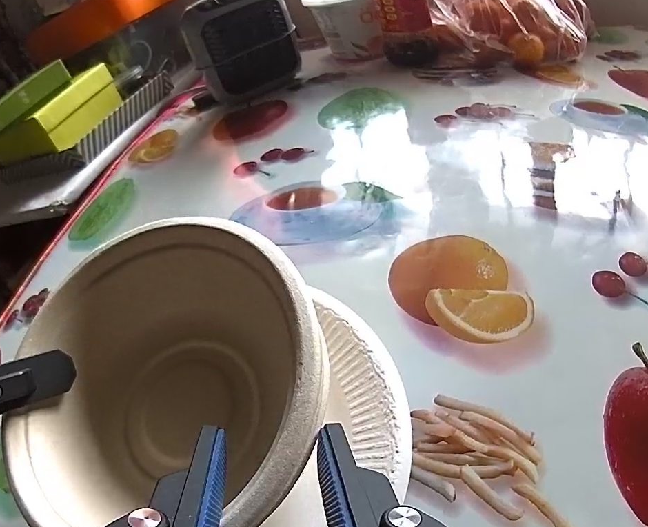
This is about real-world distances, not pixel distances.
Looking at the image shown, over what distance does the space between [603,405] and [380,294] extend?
4.94 inches

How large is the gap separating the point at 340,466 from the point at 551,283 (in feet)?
0.533

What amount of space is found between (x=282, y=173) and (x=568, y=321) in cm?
23.2

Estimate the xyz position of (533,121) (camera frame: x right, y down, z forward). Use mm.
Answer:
(175, -122, 309)

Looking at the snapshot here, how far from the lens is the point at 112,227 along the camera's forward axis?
34.9 cm

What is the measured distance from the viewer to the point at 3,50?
0.668 meters

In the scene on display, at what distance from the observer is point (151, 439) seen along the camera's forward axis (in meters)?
0.156

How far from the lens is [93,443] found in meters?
0.147

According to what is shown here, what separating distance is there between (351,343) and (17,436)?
0.140 meters

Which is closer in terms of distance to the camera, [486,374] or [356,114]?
[486,374]

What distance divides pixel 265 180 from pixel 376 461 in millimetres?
246

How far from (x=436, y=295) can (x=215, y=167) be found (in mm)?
242

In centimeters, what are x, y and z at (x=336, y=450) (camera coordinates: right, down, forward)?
(0.4, 4.6, 9.9)

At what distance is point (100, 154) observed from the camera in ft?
1.733

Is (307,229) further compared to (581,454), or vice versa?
(307,229)

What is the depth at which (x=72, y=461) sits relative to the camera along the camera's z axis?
0.135 meters

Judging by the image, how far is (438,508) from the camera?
5.50 inches

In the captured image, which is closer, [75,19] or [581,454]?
[581,454]

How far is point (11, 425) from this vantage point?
125mm

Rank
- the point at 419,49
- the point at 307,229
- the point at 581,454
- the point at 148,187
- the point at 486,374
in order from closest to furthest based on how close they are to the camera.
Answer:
1. the point at 581,454
2. the point at 486,374
3. the point at 307,229
4. the point at 148,187
5. the point at 419,49

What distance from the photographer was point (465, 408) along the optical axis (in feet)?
0.547

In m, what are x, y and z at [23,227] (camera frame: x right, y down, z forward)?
(-0.713, -0.115, 0.841)

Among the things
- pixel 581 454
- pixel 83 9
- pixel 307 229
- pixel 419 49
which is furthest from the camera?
pixel 83 9
